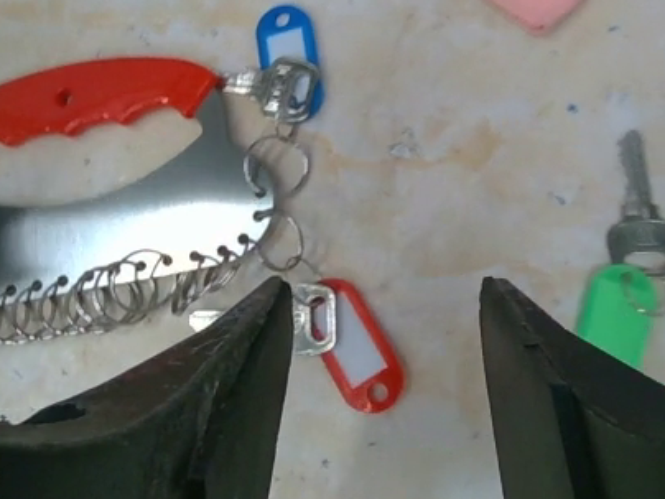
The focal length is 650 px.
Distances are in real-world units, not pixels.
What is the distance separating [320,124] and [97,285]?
10.0 centimetres

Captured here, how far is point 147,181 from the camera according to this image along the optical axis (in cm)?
24.8

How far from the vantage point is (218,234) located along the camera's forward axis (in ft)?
0.784

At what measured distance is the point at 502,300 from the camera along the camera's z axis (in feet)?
0.393

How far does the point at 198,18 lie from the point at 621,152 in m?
0.169

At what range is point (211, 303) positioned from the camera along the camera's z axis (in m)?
0.236

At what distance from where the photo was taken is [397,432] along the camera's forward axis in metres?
0.217

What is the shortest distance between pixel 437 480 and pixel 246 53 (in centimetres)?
16.9

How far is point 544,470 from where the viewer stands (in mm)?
87

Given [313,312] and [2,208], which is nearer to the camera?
[313,312]

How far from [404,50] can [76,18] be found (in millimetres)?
134

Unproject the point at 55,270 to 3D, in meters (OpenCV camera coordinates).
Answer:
(-0.101, 0.007, 0.249)

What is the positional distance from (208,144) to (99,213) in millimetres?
48

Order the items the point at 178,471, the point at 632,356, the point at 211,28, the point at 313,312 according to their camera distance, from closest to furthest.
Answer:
the point at 178,471 → the point at 632,356 → the point at 313,312 → the point at 211,28

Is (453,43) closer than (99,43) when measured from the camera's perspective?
Yes

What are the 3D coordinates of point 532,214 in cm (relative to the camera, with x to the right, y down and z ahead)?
(7.0, -1.2, 21.8)

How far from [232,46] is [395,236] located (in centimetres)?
9.8

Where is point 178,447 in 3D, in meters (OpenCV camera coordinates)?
(-0.016, 0.021, 0.072)

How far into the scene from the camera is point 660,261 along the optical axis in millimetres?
206

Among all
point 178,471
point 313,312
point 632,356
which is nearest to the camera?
point 178,471

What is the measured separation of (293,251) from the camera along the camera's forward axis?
233 mm

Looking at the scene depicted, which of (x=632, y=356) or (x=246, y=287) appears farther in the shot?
(x=246, y=287)

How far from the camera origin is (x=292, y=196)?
0.236 m
